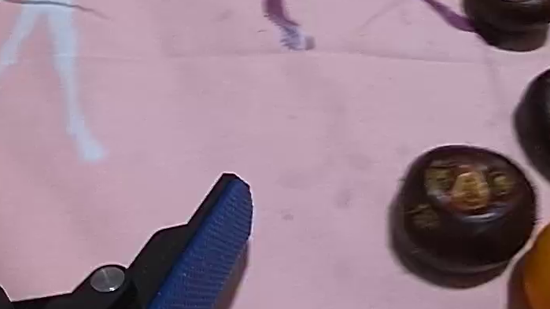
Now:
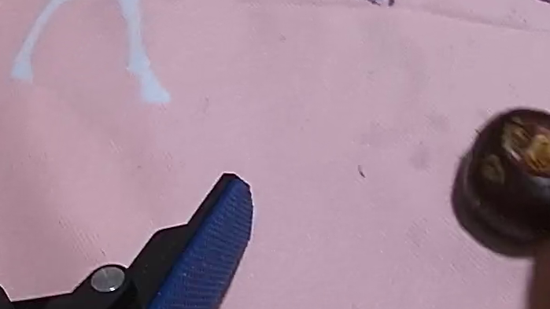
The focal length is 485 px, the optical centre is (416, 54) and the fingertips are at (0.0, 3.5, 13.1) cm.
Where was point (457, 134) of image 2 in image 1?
[380, 173]
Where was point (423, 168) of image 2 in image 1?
[348, 207]
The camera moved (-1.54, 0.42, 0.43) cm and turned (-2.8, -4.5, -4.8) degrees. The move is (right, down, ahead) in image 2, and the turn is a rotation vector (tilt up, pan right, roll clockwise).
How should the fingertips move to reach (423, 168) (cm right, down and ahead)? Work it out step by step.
Same point in image 1: (348, 207)
Lens distortion: too large to triangulate
Depth ≈ 14.0 cm
Right of the camera = (x - centre x) * depth / focal length = (423 - 416) * 14.0 / 485 = 0.2 cm
Down from the camera = (y - centre y) * depth / focal length = (168 - 54) * 14.0 / 485 = 3.3 cm
From the fingertips = (right, down, depth) - fingertips = (0.2, 3.3, 14.0) - (0.0, 3.5, 13.1) = (0.2, -0.2, 0.9) cm
Would the fingertips close on that exact spot? maybe
